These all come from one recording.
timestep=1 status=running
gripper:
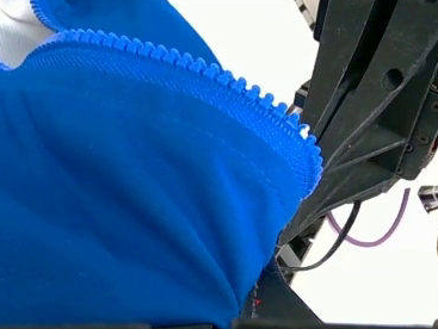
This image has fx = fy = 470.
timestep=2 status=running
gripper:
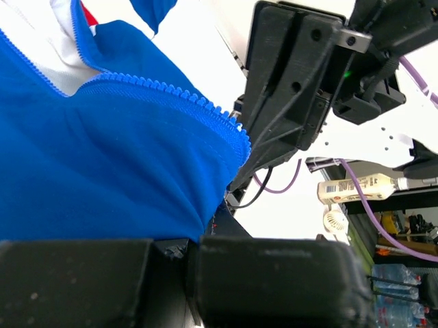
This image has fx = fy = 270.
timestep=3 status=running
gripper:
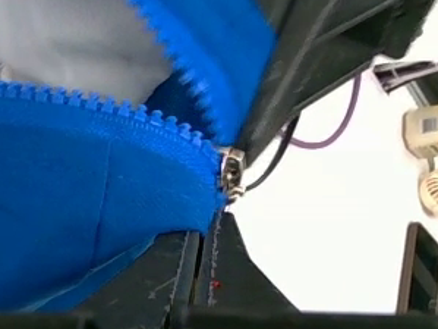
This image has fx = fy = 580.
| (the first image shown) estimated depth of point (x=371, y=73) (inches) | 7.3 |
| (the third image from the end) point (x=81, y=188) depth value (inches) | 4.0 |
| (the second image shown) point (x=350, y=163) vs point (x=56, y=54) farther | point (x=350, y=163) |
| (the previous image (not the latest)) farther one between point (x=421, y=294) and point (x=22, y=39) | point (x=421, y=294) |
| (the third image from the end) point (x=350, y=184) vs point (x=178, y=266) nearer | point (x=178, y=266) |
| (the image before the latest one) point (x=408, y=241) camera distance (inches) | 154.6 |
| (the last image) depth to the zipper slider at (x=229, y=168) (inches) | 5.6 |
